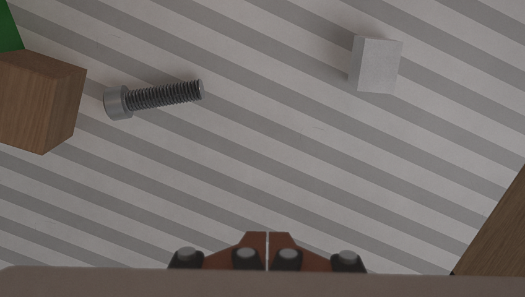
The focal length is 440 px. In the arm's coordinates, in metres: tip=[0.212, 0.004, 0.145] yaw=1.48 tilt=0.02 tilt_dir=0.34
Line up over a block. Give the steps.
Block: at (374, 64)
Going straight down, the gripper lands at: (267, 109)
Offset right in the picture ≈ 0.071 m
Offset up in the picture ≈ 0.040 m
Picture right, in the arm's axes = (cos(yaw), sin(yaw)) = (cos(1.48), sin(1.48)) = (0.091, 0.996)
Picture up, in the arm's axes = (-sin(yaw), cos(yaw)) = (-0.996, 0.091)
Move = offset right × picture right + offset up × picture up = 0.071 × (0.091, 0.996) + 0.040 × (-0.996, 0.091) = (-0.033, 0.074) m
Target = tip + move = (0.212, 0.004) + (-0.033, 0.074) = (0.179, 0.078) m
Distance to move = √((-0.033)² + 0.074²) = 0.081 m
Lined up already (within 0.02 m)? 0.081 ≥ 0.02, so no
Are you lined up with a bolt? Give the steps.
Bolt: at (148, 98)
Going straight down, the gripper lands at: (267, 109)
Offset right in the picture ≈ -0.085 m
Offset up in the picture ≈ 0.011 m
Picture right, in the arm's axes = (cos(yaw), sin(yaw)) = (cos(1.48), sin(1.48)) = (0.091, 0.996)
Picture up, in the arm's axes = (-sin(yaw), cos(yaw)) = (-0.996, 0.091)
Move = offset right × picture right + offset up × picture up = -0.085 × (0.091, 0.996) + 0.011 × (-0.996, 0.091) = (-0.019, -0.084) m
Target = tip + move = (0.212, 0.004) + (-0.019, -0.084) = (0.193, -0.080) m
Distance to move = √((-0.019)² + (-0.084)²) = 0.086 m
Lined up (within 0.02 m)? 0.086 ≥ 0.02, so no
